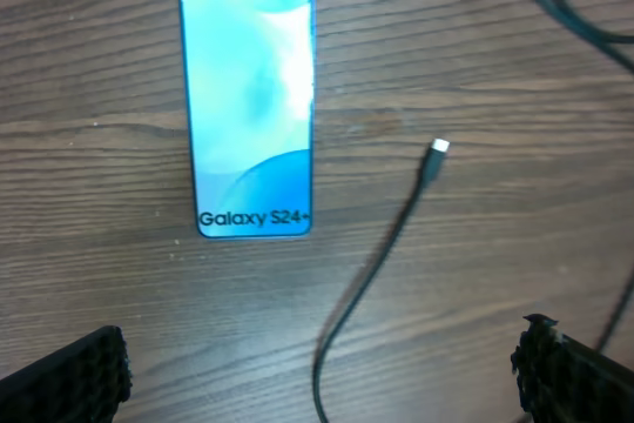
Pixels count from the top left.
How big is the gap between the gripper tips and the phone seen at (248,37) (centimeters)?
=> 19
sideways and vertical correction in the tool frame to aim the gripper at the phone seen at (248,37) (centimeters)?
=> 4 to the left and 7 up
